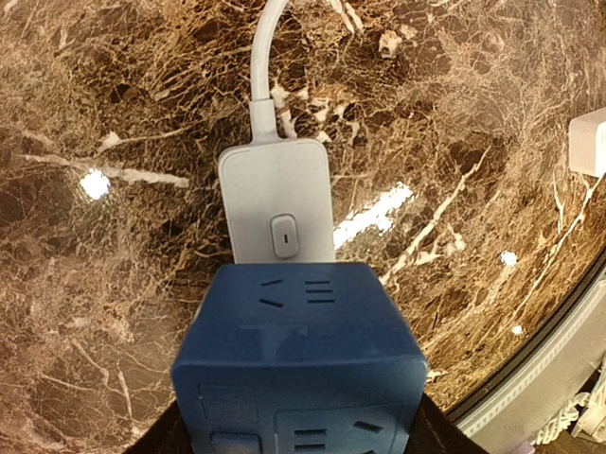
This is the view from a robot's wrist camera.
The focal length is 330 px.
Question: Relative to the camera, is the spot at pixel (x=61, y=34) nearer than the spot at pixel (x=103, y=332)?
Answer: yes

Question: What's the camera's distance to the spot at pixel (x=44, y=67)?
Answer: 10.4 centimeters or so.

Question: Who's farther from the camera here, the spot at pixel (x=509, y=383) or the spot at pixel (x=108, y=110)?
Answer: The spot at pixel (x=509, y=383) is the farther one.

Question: Need depth of the spot at pixel (x=109, y=27) from the camera.
Answer: Looks like 10.8 centimeters.

